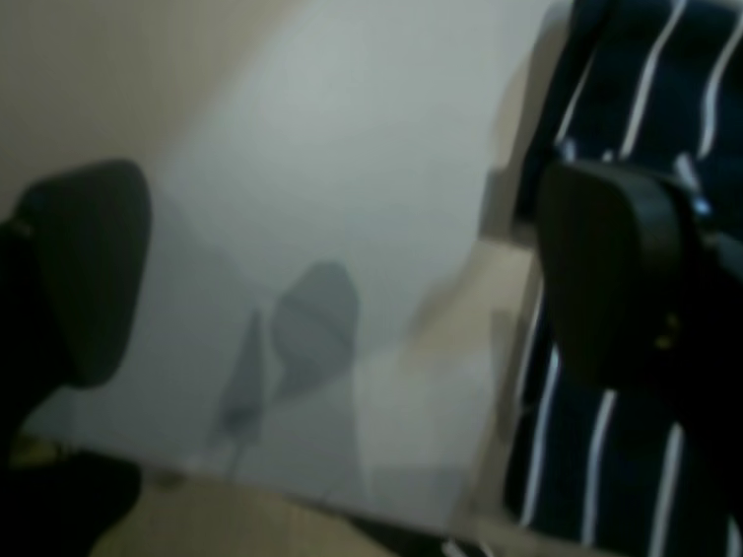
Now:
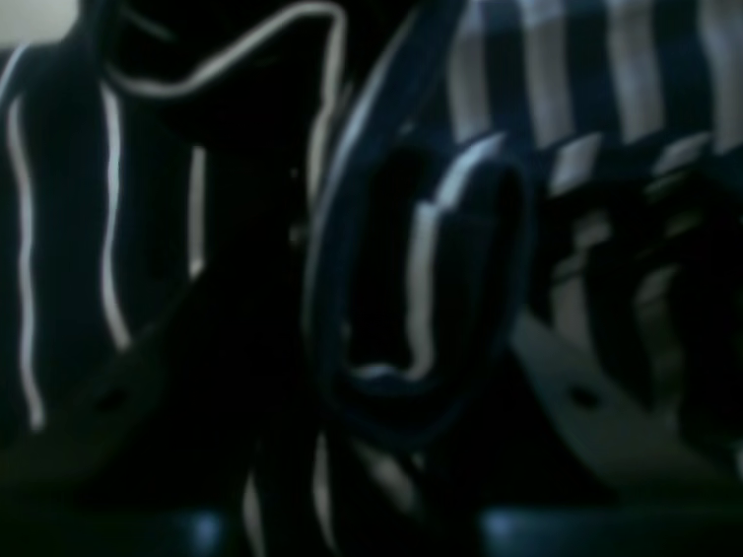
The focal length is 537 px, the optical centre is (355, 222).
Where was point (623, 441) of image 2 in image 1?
on the gripper
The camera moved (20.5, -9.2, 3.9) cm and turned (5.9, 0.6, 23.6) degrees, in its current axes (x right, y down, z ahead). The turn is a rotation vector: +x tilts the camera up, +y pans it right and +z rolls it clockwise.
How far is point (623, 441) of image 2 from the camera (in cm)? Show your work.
In image 1: it moves with the camera, so can't triangulate
Depth by eye ≈ 5.5 cm
